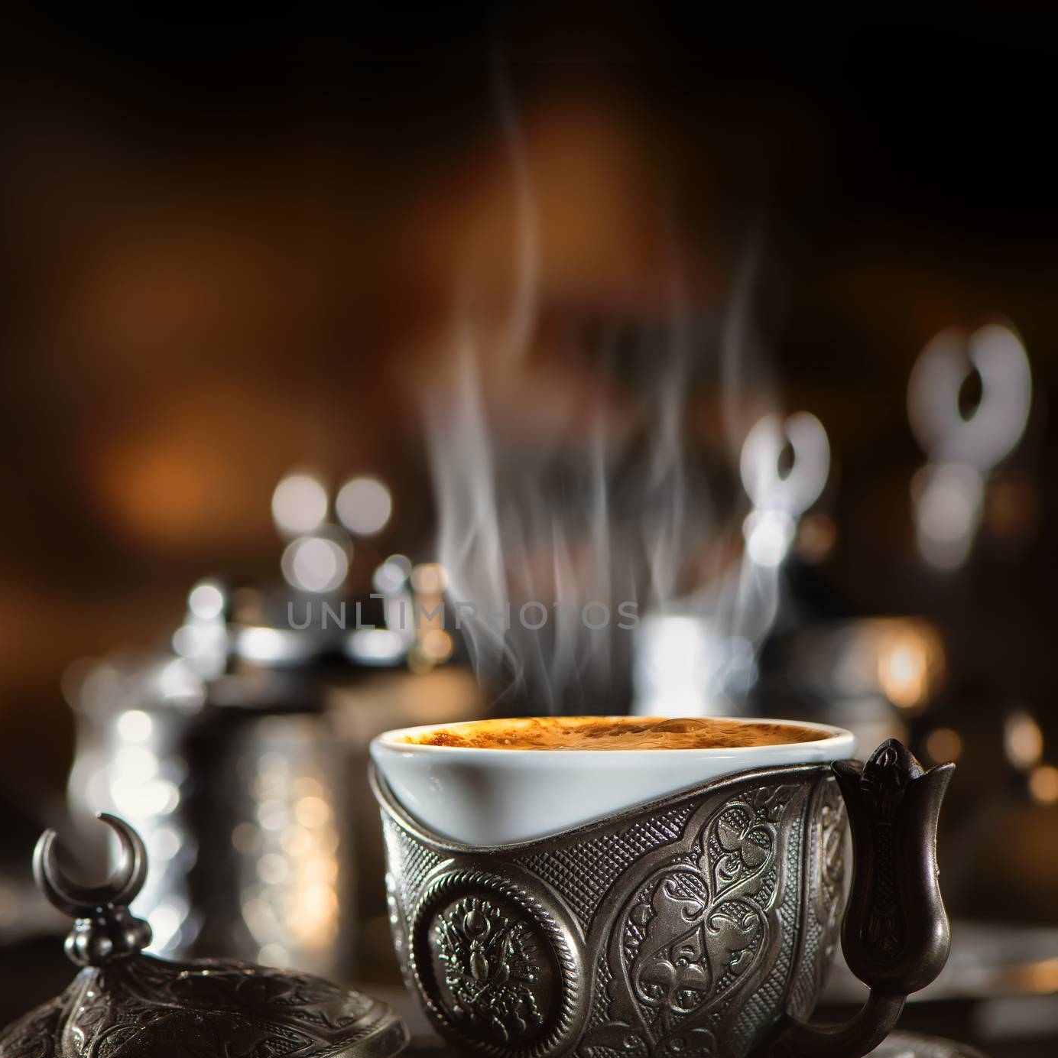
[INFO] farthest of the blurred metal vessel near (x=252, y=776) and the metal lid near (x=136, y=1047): The blurred metal vessel.
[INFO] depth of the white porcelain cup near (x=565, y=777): 30.7 centimeters.
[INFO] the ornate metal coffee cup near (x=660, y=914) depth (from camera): 30.8 centimeters.
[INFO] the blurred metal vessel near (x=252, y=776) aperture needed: 7.9 centimeters.
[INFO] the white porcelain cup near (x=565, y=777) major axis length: 6.2 centimeters.
